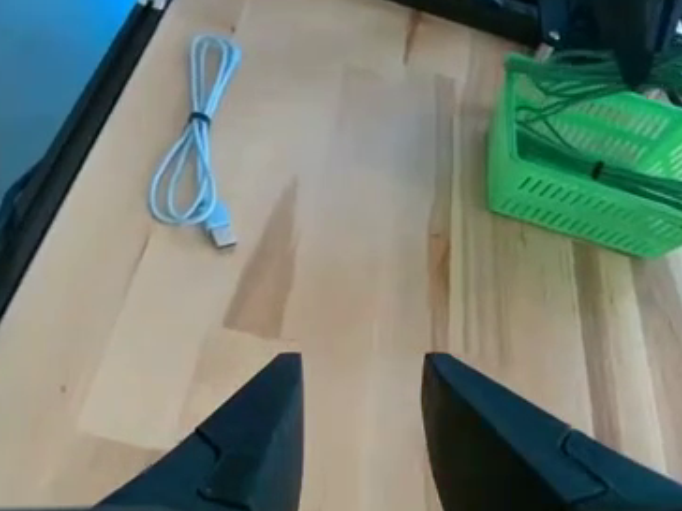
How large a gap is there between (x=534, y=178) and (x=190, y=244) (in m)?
0.212

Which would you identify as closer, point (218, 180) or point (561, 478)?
point (561, 478)

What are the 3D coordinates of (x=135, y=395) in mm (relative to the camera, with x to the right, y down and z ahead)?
(-97, 66, 280)

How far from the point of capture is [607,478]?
63 millimetres

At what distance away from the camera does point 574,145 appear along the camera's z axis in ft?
1.560

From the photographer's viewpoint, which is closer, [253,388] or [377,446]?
[253,388]

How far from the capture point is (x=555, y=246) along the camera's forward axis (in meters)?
0.418

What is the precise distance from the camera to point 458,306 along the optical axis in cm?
36.5

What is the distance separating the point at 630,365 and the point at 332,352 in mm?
188

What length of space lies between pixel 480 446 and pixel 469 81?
461mm

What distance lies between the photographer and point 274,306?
32.9 centimetres

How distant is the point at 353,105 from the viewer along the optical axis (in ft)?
1.456

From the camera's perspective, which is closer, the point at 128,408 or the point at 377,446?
the point at 128,408

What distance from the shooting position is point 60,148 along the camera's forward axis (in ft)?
1.144

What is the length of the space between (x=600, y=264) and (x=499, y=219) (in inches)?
2.96

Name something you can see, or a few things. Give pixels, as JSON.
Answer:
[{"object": "white cable", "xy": [199, 130]}]

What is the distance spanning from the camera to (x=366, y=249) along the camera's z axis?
1.214 ft

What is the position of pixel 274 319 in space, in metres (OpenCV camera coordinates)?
(-0.036, 0.034, 0.325)
